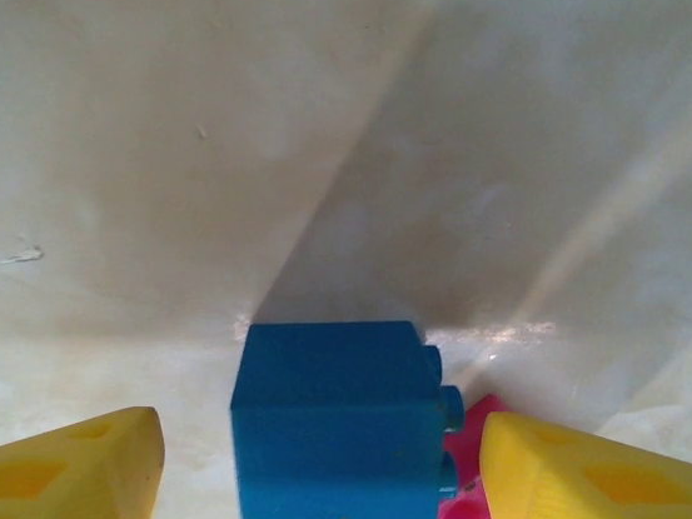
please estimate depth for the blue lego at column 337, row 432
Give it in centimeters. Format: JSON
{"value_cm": 8.8}
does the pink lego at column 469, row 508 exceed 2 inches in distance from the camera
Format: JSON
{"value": true}
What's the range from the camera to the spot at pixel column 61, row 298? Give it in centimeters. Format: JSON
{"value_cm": 10.9}
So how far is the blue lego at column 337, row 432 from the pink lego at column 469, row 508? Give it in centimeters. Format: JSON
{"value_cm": 4.4}
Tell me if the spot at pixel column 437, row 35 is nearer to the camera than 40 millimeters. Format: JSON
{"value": false}
